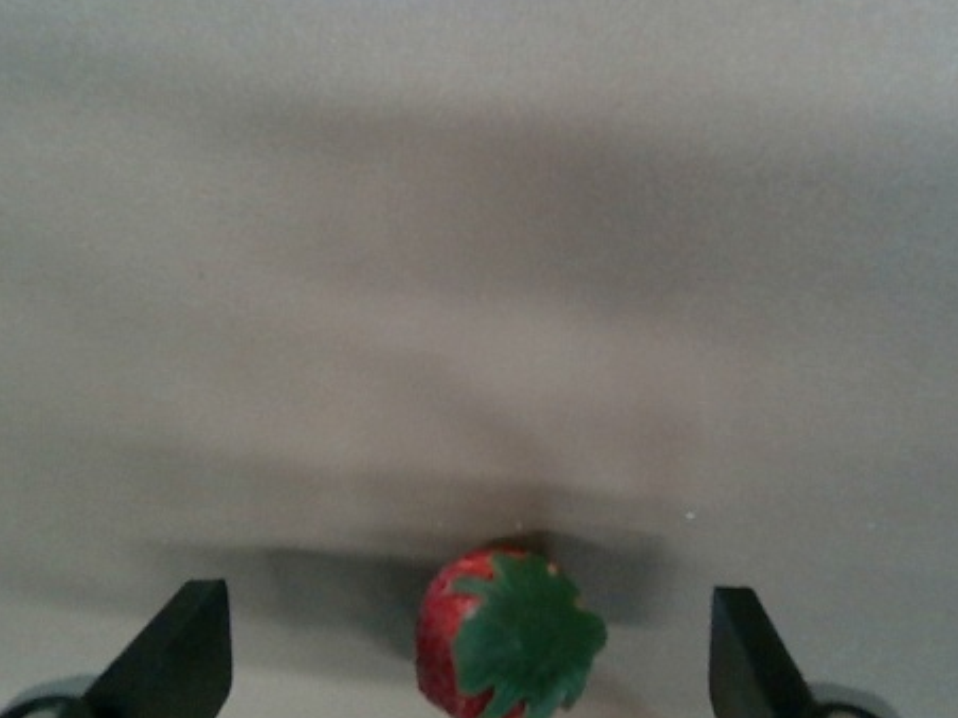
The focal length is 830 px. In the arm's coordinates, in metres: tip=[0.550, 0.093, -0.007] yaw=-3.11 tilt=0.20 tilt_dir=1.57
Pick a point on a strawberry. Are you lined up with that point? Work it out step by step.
Strawberry: at (510, 640)
Spot straight below the gripper: (478, 602)
Offset right in the image ~ 0.007 m
Offset up in the image ~ 0.012 m (as if seen from straight overhead; perspective puts the point's pixel below the landing spot)
Image right, in the arm's axes = (cos(yaw), sin(yaw)) = (cos(-3.11), sin(-3.11)) = (-1.000, -0.032)
Image up, in the arm's axes = (-sin(yaw), cos(yaw)) = (0.032, -1.000)
Move = offset right * image right + offset up * image up = 0.007 * (-1.000, -0.032) + 0.012 * (0.032, -1.000) = (-0.007, -0.012) m
Target = tip + move = (0.550, 0.093) + (-0.007, -0.012) = (0.543, 0.081) m
Length of the move = sqrt((-0.007)**2 + (-0.012)**2) = 0.014 m
Lined up (within 0.02 m)? 0.014 < 0.02, so yes
